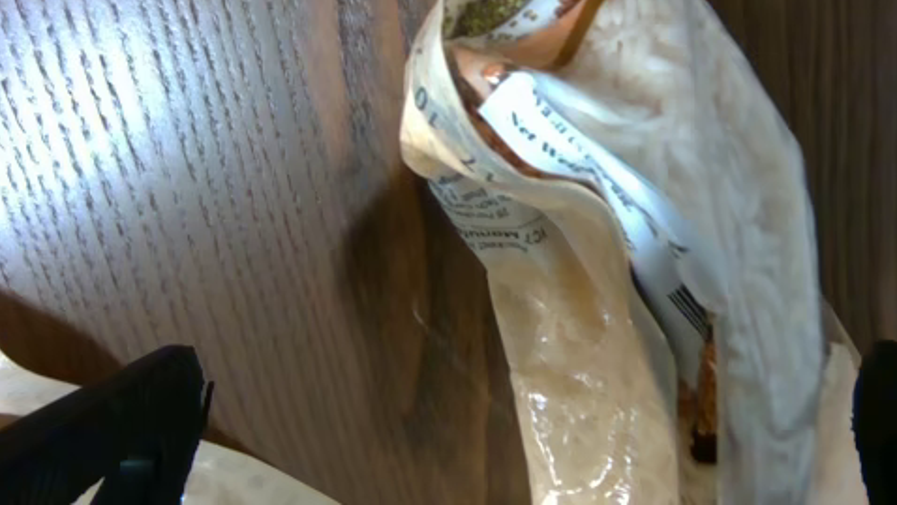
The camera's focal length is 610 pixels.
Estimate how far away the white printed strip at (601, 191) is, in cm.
7.6
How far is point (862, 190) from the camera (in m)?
0.139
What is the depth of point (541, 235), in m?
0.124
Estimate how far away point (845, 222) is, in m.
0.141
